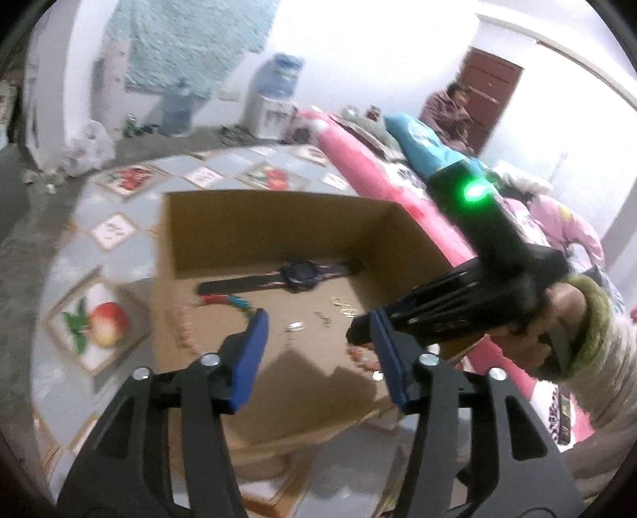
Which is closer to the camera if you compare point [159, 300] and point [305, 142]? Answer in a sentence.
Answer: Between point [159, 300] and point [305, 142], the lens is nearest to point [159, 300].
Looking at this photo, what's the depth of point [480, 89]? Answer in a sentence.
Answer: The depth of point [480, 89] is 1.953 m.
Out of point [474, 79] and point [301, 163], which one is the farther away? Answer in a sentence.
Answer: Of point [474, 79] and point [301, 163], the one farther from the camera is point [474, 79].
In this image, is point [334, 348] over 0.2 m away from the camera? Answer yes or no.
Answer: Yes
